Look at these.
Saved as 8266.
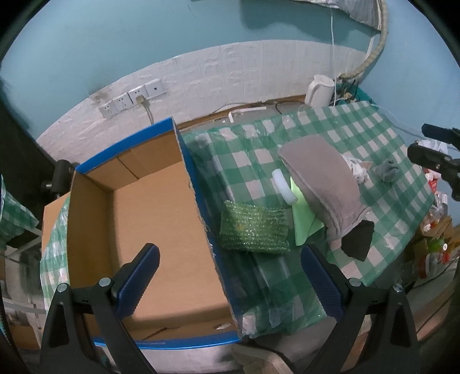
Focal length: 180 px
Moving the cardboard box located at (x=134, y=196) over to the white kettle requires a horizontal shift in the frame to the right.
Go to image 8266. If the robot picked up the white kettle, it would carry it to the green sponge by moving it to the left in the frame.
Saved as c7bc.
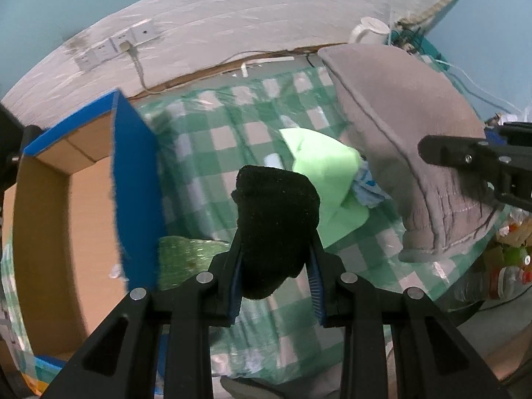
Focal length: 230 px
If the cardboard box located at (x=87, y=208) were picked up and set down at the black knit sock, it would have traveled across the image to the right.
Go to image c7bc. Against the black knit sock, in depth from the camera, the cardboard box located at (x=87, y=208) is farther.
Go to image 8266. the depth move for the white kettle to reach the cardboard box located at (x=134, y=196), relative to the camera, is closer
